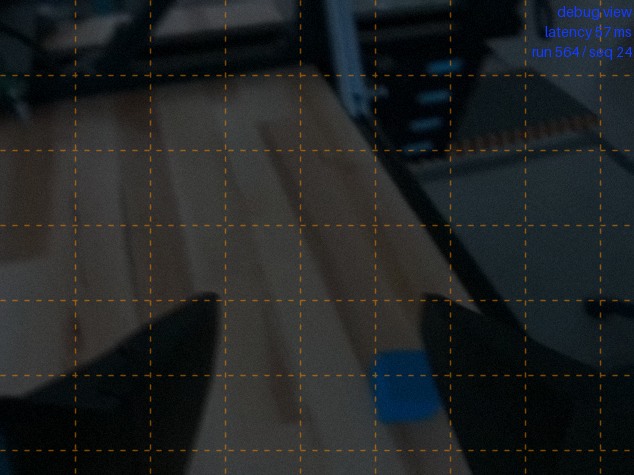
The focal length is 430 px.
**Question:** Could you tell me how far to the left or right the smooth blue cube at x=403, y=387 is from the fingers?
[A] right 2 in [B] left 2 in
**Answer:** A

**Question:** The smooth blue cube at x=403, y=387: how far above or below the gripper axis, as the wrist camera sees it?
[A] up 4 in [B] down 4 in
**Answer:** B

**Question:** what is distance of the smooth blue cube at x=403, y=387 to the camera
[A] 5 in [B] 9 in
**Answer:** B

